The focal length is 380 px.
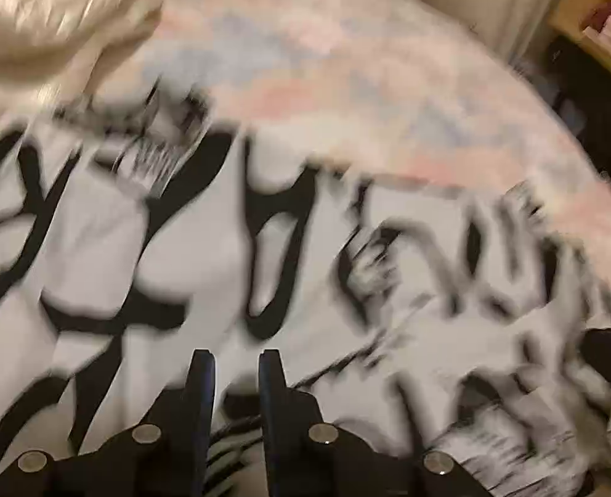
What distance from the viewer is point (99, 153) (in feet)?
0.667

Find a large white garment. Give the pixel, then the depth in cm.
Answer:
[126,264], 17.3 cm

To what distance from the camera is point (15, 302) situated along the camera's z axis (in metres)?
0.140

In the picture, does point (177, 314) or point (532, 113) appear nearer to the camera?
point (177, 314)

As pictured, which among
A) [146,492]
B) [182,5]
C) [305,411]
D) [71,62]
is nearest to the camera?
[146,492]

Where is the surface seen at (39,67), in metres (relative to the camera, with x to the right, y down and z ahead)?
(-0.194, -0.143, 0.212)

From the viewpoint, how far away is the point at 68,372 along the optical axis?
0.132 meters

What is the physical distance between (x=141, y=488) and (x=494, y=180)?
1.571 feet

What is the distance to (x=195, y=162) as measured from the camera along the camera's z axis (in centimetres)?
22.5

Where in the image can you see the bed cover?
(311, 53)

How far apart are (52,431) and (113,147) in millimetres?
170

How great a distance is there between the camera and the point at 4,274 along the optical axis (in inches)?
5.70

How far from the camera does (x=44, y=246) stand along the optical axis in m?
0.161

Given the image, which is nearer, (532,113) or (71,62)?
(71,62)

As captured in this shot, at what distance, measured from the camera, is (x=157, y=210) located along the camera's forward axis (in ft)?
0.645

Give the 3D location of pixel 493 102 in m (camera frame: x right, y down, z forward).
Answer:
(0.371, -0.277, 0.629)

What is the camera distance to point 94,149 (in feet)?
0.667

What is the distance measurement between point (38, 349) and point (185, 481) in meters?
0.117

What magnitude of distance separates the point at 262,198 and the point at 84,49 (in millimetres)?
214
